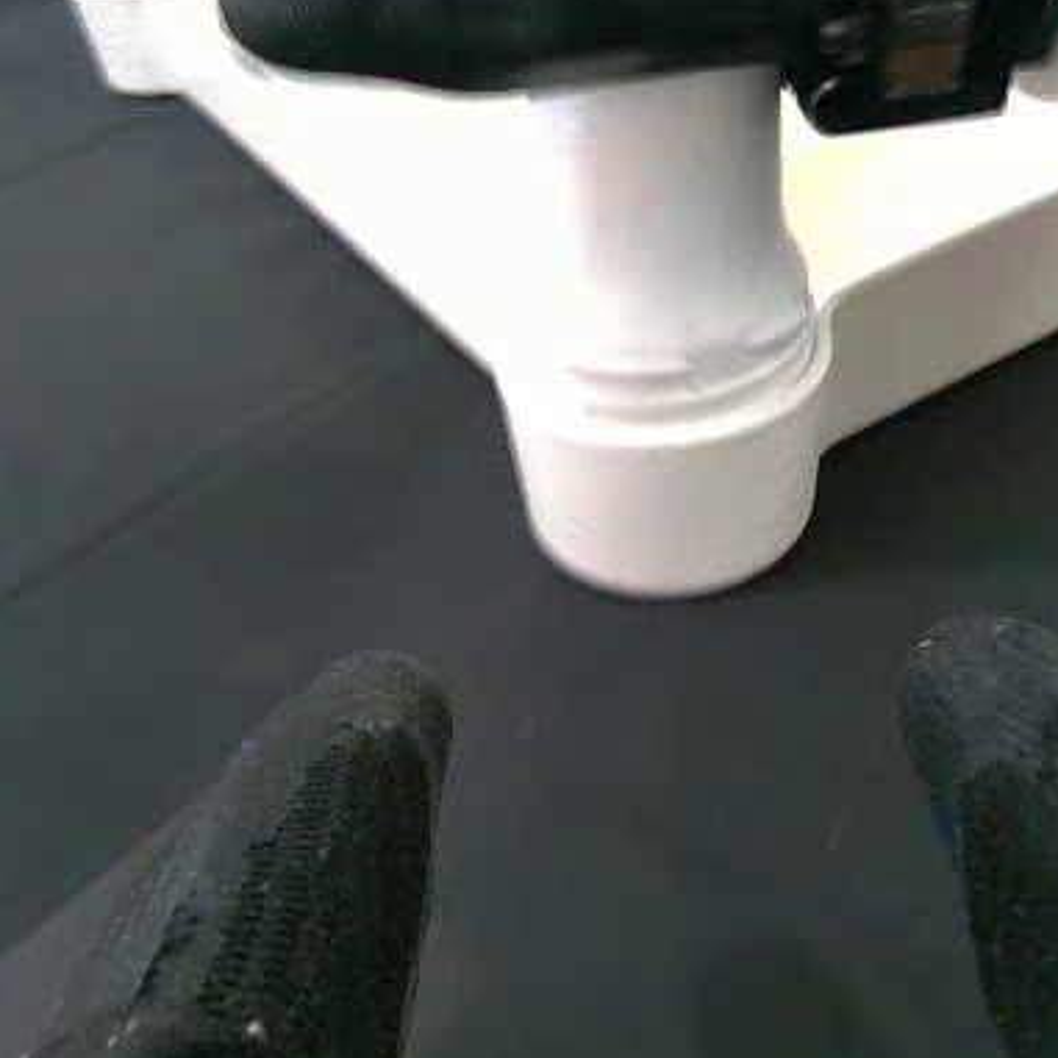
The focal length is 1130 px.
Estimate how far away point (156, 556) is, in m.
0.211
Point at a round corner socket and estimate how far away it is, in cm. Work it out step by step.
Pixel: (642, 506)
Edges: (526, 501), (824, 448)
Span in the image = √((824 - 526)² + (501 - 448)²) = 303 px
Physical span ≈ 5.1 cm
Depth = focal length · physical span / span in the image = 1130 · 5.1 / 303 = 19.0 cm
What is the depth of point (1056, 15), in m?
0.121
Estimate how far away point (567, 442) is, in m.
0.176
